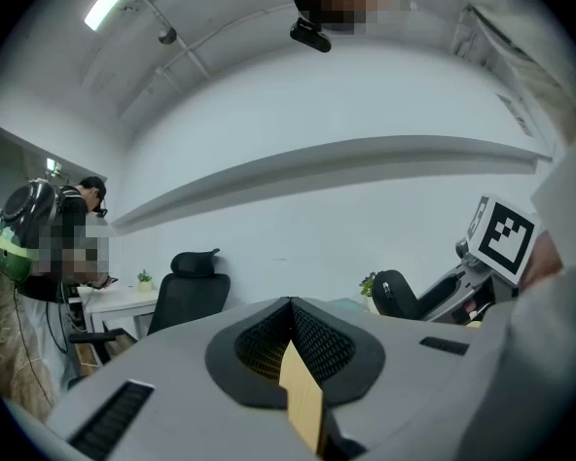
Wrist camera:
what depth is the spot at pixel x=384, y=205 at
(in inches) 25.6 in.
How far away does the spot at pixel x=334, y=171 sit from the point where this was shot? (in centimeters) 74.4 cm.
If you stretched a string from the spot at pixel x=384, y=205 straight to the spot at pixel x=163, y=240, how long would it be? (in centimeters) 159.3 cm.
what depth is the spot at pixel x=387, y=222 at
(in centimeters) 63.8 cm.
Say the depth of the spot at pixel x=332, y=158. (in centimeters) 71.8 cm.
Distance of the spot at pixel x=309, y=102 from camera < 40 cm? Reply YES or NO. NO.
